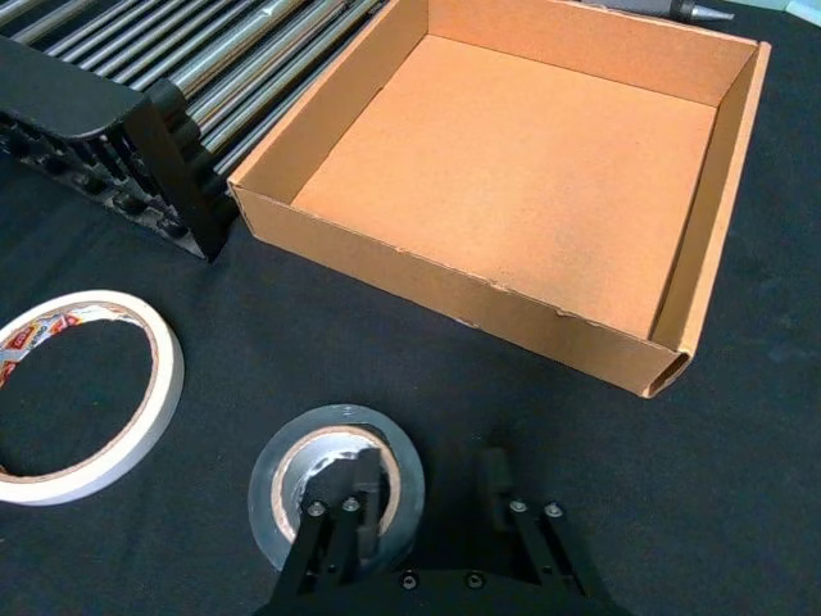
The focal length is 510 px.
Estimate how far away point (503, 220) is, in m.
0.25
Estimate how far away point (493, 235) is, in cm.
24.8
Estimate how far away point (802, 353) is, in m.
0.21
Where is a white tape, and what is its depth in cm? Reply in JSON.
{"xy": [80, 392], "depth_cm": 21.7}
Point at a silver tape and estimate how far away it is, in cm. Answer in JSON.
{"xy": [276, 476], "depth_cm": 18.3}
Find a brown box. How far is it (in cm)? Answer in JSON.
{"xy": [449, 276], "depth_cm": 20.1}
